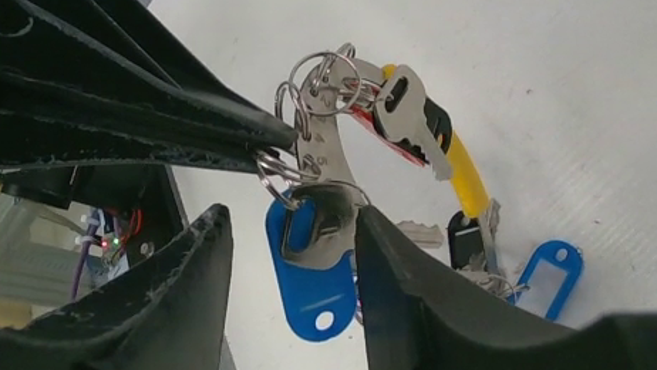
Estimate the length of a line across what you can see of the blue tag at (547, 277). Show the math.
Real size ~ 2.1 cm
Edge pixels: (527, 266), (570, 289)
Size in the image = sqrt((570 - 527)**2 + (289 - 266)**2) = 49 px
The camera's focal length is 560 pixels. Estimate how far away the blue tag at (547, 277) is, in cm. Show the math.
Depth = focal length * real size / size in the image = 560 * 2.1 / 49 = 24.0 cm
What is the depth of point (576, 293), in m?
0.239
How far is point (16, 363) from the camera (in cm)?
4.1
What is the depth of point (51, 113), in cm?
12.7
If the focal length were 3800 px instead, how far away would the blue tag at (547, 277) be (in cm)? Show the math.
Depth = focal length * real size / size in the image = 3800 * 2.1 / 49 = 162.9 cm
